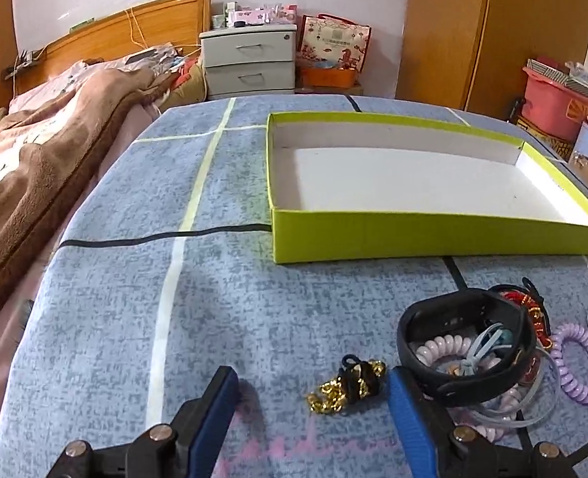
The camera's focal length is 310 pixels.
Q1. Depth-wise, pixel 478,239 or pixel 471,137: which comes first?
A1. Pixel 478,239 is nearer.

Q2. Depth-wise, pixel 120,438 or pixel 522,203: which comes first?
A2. Pixel 120,438 is nearer.

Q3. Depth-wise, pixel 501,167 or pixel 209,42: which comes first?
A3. Pixel 501,167 is nearer.

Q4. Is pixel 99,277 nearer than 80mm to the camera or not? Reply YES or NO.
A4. NO.

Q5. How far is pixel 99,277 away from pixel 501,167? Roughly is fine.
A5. I'd say 366mm.

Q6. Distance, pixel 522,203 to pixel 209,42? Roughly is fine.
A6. 1291mm or so.

